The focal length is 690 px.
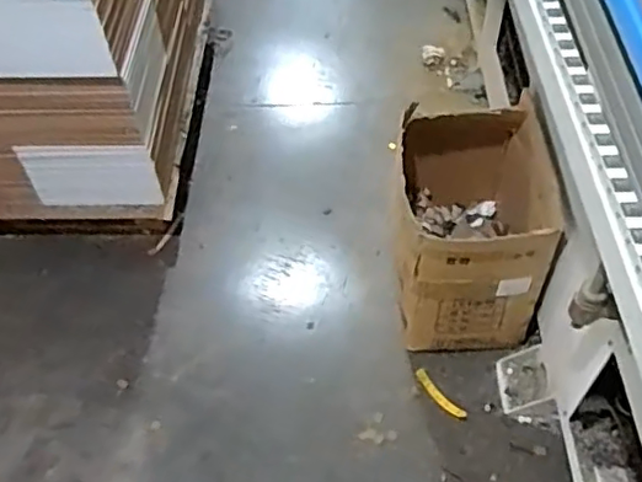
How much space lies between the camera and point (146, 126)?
1.979 meters

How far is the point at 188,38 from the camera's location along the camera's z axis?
2517mm

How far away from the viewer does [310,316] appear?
209.8cm

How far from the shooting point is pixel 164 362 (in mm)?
1960

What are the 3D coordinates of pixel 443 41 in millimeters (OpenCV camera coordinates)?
(505, -826, 2838)

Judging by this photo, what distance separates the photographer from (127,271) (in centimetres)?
216.4

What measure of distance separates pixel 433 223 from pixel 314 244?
400mm

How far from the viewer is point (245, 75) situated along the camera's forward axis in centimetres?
288.5

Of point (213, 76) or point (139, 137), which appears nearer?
point (139, 137)

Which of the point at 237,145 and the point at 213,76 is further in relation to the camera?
the point at 213,76

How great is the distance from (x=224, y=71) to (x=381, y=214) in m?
1.056

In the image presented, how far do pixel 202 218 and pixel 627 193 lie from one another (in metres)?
1.504

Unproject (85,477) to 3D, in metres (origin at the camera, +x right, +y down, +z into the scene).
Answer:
(-0.588, 0.591, 1.716)

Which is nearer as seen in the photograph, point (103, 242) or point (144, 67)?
point (144, 67)

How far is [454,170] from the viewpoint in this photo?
2103 millimetres

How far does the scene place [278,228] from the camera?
2280 millimetres

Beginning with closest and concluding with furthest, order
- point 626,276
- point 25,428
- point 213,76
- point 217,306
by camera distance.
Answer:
1. point 626,276
2. point 25,428
3. point 217,306
4. point 213,76

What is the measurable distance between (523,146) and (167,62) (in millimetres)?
1156

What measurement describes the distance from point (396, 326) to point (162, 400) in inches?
27.30

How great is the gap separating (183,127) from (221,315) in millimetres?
721

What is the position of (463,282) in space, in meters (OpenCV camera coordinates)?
(0.341, 0.099, 1.648)

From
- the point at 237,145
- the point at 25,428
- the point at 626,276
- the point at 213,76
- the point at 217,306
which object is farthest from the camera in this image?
the point at 213,76

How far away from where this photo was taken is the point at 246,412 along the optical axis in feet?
6.126
